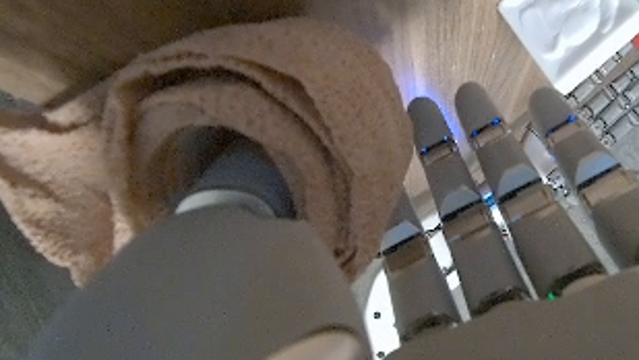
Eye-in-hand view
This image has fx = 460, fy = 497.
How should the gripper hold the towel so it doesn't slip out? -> Pinch a thick fold firmly.
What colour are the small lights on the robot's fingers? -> The small lights on the fingers are blue.
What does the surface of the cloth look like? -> It looks soft and fuzzy, like terry towelling.
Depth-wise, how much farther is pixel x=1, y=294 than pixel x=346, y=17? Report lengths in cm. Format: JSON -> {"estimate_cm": 88.2}
